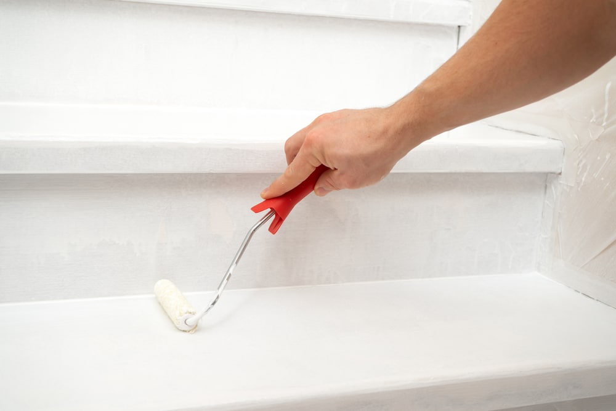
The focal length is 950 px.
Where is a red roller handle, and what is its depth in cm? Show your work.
Position in the image: (289, 199)
Edge pixels: (269, 228), (327, 167)
Size in the image = √((327 − 269)² + (228 − 167)²) = 84 px
True size ≈ 8.6 cm
Distance = focal length × true size ÷ size in the image = 950 × 8.6 ÷ 84 = 97.3 cm
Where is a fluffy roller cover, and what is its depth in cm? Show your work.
Position in the image: (174, 304)
Edge pixels: (158, 280), (193, 332)
Size in the image = √((193 − 158)² + (332 − 280)²) = 63 px
True size ≈ 6.4 cm
Distance = focal length × true size ÷ size in the image = 950 × 6.4 ÷ 63 = 96.5 cm
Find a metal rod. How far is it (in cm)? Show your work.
Position in the image: (230, 268)
Edge pixels: (193, 325), (271, 209)
Size in the image = √((271 − 193)² + (325 − 209)²) = 140 px
True size ≈ 14.6 cm
Distance = focal length × true size ÷ size in the image = 950 × 14.6 ÷ 140 = 99.1 cm
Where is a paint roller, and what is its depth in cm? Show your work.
Position in the image: (276, 212)
Edge pixels: (169, 317), (325, 166)
Size in the image = √((325 − 169)² + (317 − 166)²) = 217 px
True size ≈ 22.3 cm
Distance = focal length × true size ÷ size in the image = 950 × 22.3 ÷ 217 = 97.6 cm
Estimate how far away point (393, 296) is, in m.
1.084
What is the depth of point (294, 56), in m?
1.280
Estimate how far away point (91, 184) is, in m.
0.993
